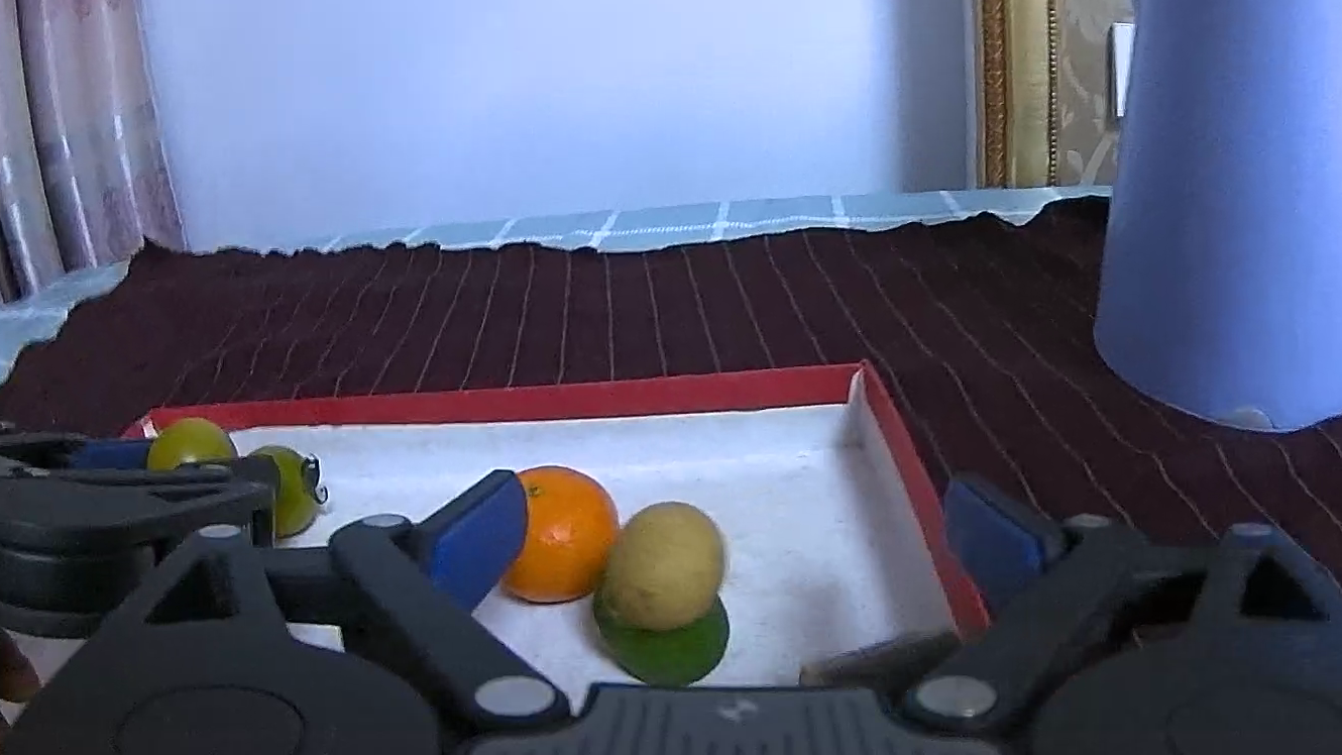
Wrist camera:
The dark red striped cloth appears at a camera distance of 14.6 inches.
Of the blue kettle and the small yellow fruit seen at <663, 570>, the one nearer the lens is the small yellow fruit.
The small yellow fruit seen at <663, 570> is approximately 1.1 inches in width.
